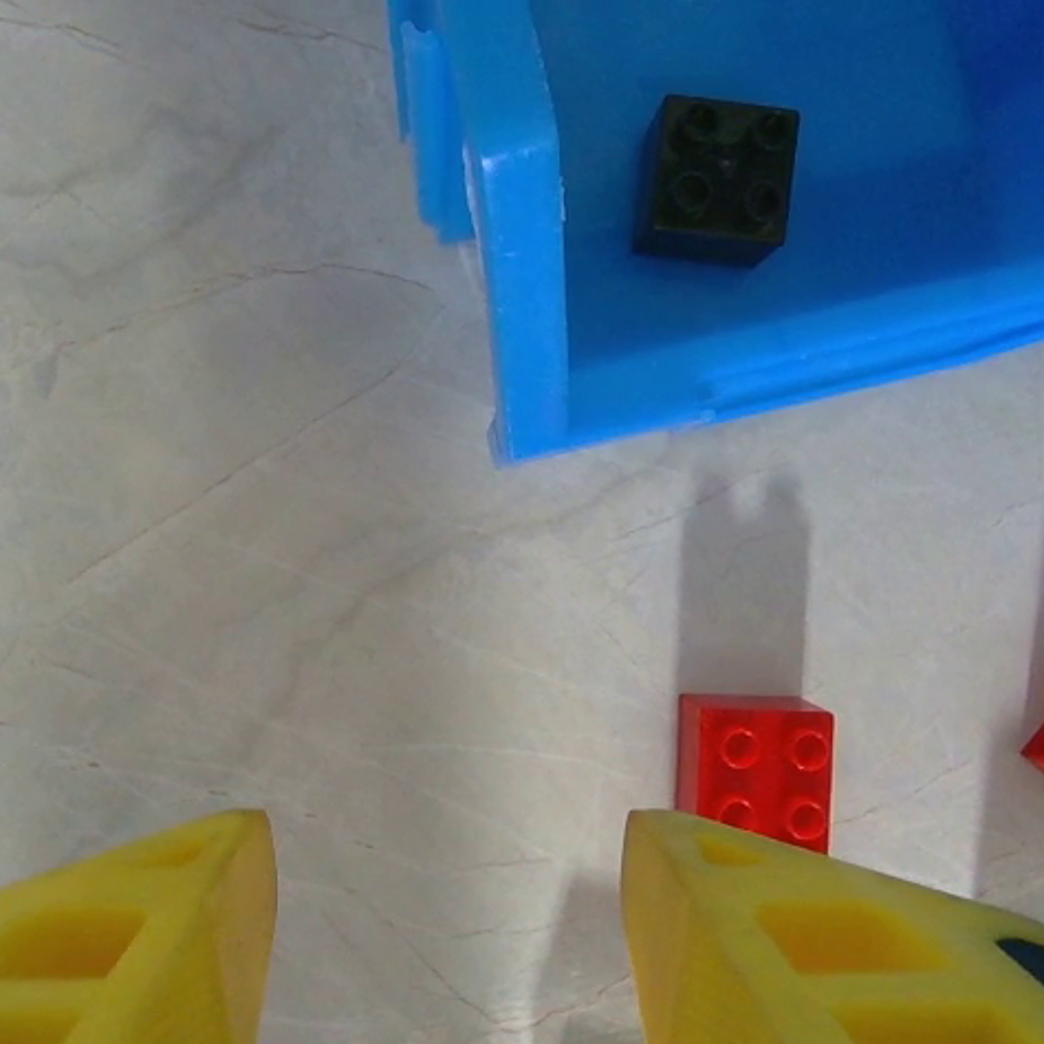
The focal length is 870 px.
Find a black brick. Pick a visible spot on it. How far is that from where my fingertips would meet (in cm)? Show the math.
Where the fingertips would meet: at (448, 858), depth ≈ 9.3 cm
Black brick: at (716, 181), depth ≈ 19.9 cm
Ahead = object depth − fingertip depth = 19.9 − 9.3 = 10.6 cm
Right of the fingertips ≈ 6.3 cm
Down from the fingertips ≈ -11.6 cm
Distance = √(ahead² + right² + down²) = √(10.6² + 6.3² + (-11.6)²) = 16.9 cm
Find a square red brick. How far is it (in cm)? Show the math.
Pixel: (756, 771)
Edge pixels: (678, 768), (834, 775)
Size in pixels = √((834 − 678)² + (775 − 768)²) = 156 px
Real size ≈ 3.5 cm
Distance from the camera = focal length × real size ÷ size in pixels = 870 × 3.5 ÷ 156 = 19.5 cm
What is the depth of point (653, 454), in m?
0.219
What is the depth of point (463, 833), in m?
0.219
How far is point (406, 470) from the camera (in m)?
0.219
